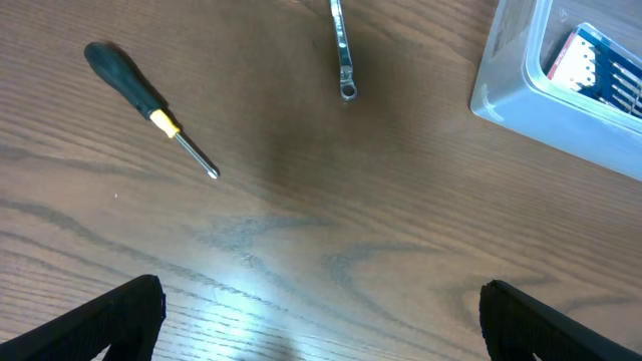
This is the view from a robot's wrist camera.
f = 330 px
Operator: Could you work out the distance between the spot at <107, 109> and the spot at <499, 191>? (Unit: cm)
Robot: My estimate is 36.0 cm.
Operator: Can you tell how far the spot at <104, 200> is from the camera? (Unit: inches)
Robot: Somewhere near 10.6 in.
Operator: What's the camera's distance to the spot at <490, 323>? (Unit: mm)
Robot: About 90 mm from the camera.
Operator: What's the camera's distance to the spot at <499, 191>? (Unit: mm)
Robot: Somewhere near 309 mm.
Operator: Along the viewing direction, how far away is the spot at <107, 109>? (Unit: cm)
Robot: 27.5 cm or so.
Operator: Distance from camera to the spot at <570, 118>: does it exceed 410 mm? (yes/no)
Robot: no
